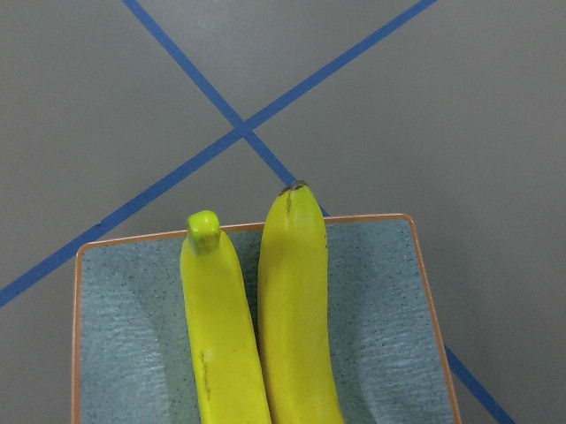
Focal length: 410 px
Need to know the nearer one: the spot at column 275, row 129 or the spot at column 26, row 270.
The spot at column 26, row 270.
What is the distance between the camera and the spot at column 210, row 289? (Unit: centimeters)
19.6 cm.
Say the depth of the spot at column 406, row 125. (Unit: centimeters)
36.6 cm.
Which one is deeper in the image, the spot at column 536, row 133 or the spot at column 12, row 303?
The spot at column 536, row 133.
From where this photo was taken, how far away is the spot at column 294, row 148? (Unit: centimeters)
34.2 cm.
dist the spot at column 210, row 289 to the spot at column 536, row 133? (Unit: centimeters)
35.3 cm.
